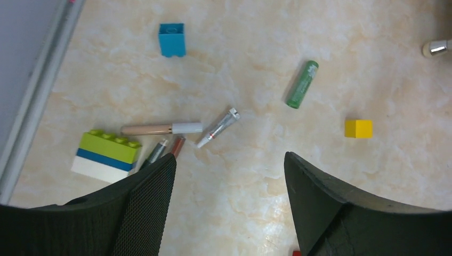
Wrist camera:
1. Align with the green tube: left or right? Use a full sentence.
Horizontally, the green tube is offset from the gripper to the right.
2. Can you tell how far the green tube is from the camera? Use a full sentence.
The green tube appears at a camera distance of 31.5cm.
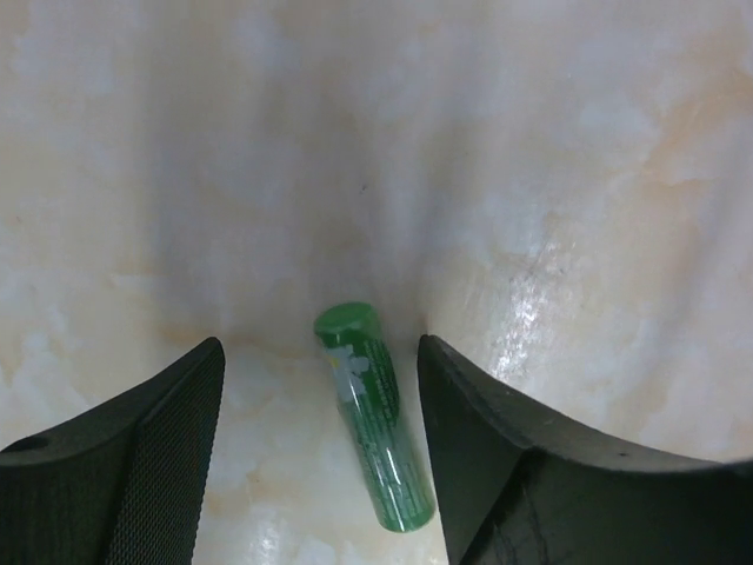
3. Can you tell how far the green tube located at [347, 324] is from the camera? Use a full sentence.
The green tube appears at a camera distance of 14.3cm.
